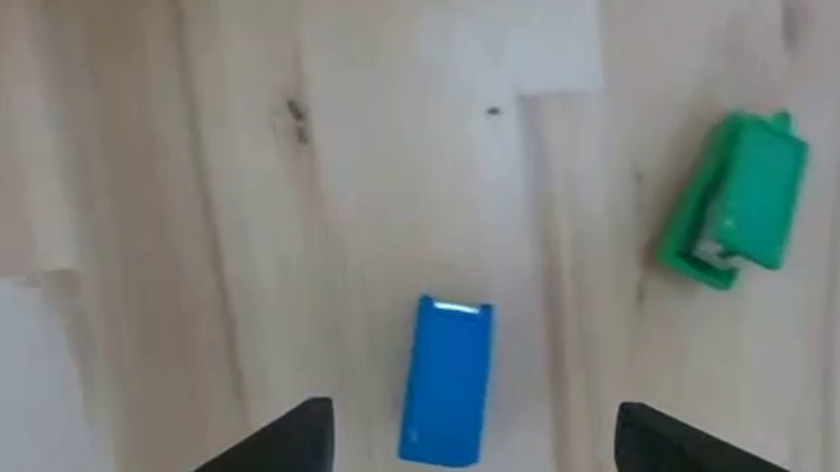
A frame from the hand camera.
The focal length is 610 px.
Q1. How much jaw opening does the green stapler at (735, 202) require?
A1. roughly 2.4 centimeters

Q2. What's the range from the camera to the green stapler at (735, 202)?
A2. roughly 12.4 centimeters

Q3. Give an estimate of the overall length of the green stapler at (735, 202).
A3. roughly 3.7 centimeters

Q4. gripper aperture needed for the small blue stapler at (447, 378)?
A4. roughly 1.8 centimeters

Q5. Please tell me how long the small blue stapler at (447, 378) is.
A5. roughly 3.6 centimeters

